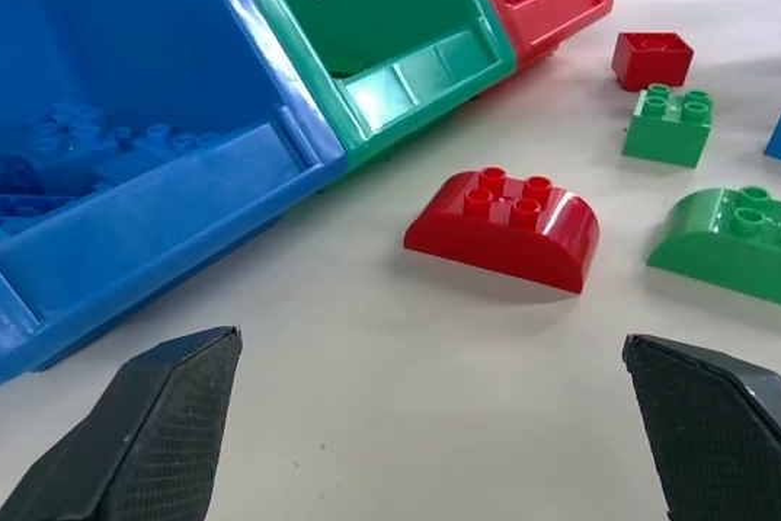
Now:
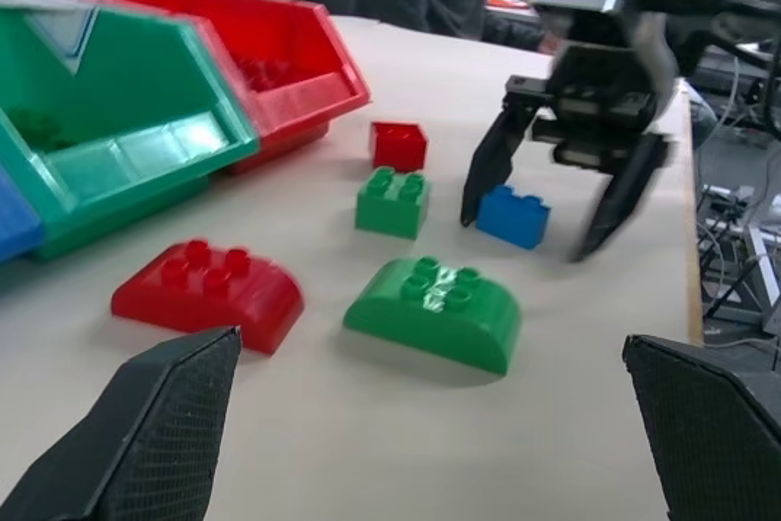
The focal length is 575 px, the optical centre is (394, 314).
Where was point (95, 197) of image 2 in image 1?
[386, 124]
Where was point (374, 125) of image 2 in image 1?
[624, 36]
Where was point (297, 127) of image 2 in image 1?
[549, 41]
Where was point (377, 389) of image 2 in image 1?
[707, 336]
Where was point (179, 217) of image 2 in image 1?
[434, 144]
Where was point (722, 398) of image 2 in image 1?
on the gripper
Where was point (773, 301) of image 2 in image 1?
out of view
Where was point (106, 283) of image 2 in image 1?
[386, 213]
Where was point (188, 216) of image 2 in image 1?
[442, 143]
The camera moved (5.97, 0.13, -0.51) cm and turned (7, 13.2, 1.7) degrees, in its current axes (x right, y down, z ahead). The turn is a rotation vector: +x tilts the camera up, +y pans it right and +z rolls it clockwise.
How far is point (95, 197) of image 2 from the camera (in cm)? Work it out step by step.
In image 1: (386, 124)
Lens distortion: small
With the camera's turn undone = (386, 124) rotated by (-7, -13.2, -1.7) degrees = (248, 197)
Shift in x = 248 - 95 = 153 px
Pixels from centre = 248 - 394 = -146 px
Depth = (focal length * move right - pixels from centre * move ahead) / shift = (575 * 5.97 - (-146) * (-0.51)) / 153 = (3432.75 - 74.46) / 153 = 3358.29 / 153 = 21.9 cm
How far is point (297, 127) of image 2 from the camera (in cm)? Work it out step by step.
In image 1: (549, 41)
Lens distortion: small
With the camera's turn undone = (549, 41) rotated by (-7, -13.2, -1.7) degrees = (402, 128)
Shift in x = 402 - 297 = 105 px
Pixels from centre = 402 - 394 = 8 px
Depth = (focal length * move right - pixels from centre * move ahead) / shift = (575 * 5.97 - 8 * (-0.51)) / 105 = (3432.75 - (-4.08)) / 105 = 3436.83 / 105 = 32.7 cm
